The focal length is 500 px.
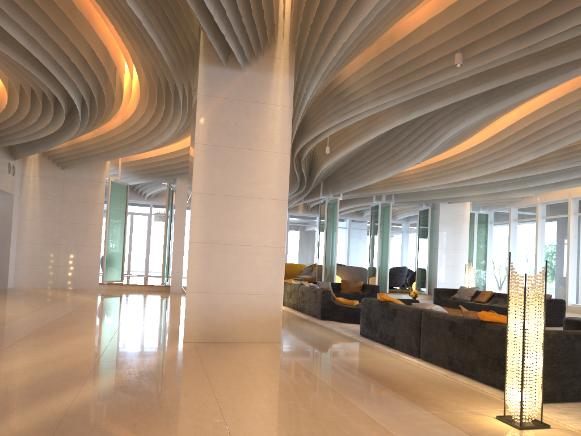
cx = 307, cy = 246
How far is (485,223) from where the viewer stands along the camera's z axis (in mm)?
19233

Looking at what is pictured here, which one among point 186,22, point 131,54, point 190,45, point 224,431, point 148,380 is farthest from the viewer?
point 131,54

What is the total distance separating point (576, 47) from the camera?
5640 millimetres

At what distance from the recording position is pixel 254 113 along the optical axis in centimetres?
657

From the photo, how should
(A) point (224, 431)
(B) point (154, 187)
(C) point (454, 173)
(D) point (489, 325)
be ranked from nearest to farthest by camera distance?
(A) point (224, 431) → (D) point (489, 325) → (C) point (454, 173) → (B) point (154, 187)

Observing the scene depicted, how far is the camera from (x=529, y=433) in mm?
3305

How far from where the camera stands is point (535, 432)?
3325 millimetres

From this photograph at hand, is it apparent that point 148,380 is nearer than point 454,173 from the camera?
Yes

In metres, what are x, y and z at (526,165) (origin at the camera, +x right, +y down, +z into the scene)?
(5.34, -1.99, 12.27)

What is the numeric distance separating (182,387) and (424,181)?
39.0 feet

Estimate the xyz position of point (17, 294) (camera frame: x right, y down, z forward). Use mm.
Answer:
(-7000, 1141, 12143)

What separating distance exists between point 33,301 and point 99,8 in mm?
6847

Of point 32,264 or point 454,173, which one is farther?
point 32,264

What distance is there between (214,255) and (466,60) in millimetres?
3941

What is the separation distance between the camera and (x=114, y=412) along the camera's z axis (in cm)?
332

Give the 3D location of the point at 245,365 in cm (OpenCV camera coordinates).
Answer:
(-62, 119, 506)

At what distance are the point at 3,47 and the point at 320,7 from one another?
397 centimetres

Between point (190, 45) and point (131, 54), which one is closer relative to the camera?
point (190, 45)

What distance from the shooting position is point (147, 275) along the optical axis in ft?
73.4

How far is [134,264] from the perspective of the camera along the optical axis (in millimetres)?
22452

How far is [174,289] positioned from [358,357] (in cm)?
1075

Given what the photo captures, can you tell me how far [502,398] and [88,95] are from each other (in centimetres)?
801

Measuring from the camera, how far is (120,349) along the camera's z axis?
5558 mm
